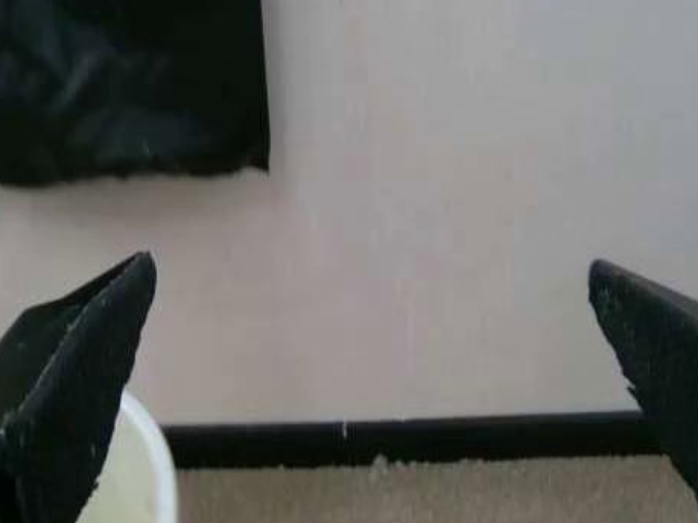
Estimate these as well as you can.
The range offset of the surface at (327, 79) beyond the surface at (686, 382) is 41 centimeters.
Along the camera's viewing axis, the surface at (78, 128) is 45 centimeters out.
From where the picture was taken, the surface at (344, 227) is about 55 centimeters away.
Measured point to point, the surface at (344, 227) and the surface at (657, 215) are 35 centimeters apart.
